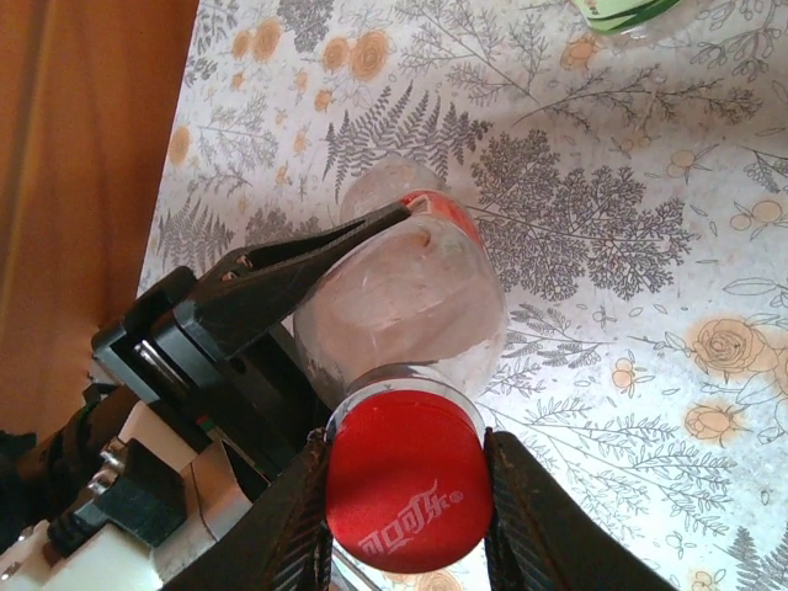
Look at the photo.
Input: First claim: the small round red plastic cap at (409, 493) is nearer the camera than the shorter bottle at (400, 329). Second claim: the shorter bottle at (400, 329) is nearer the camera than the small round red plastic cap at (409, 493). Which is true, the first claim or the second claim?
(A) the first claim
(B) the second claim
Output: A
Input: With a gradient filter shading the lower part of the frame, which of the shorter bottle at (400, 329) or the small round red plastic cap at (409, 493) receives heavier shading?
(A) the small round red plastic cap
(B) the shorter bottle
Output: A
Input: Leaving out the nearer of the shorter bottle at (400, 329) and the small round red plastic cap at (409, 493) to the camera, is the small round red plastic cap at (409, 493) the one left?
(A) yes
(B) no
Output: B
